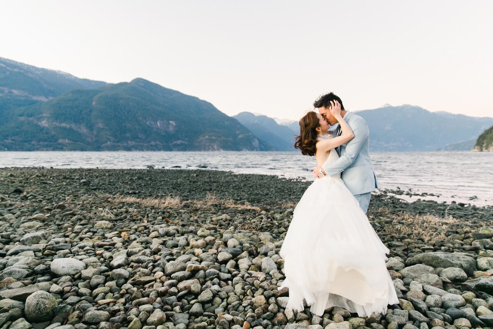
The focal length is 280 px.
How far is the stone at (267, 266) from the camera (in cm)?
545.3
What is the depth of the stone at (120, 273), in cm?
482.0
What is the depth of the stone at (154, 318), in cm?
371.7
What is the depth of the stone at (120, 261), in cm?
528.9
